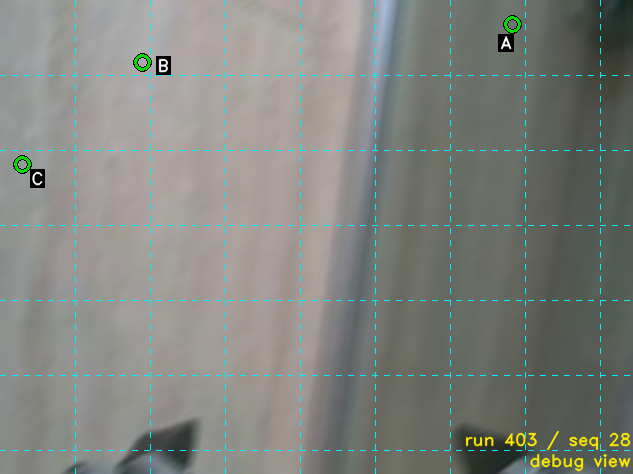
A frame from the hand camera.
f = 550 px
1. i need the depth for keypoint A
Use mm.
692
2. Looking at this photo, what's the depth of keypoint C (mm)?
498
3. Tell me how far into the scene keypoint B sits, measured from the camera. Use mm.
566
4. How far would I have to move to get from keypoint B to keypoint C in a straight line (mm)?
142
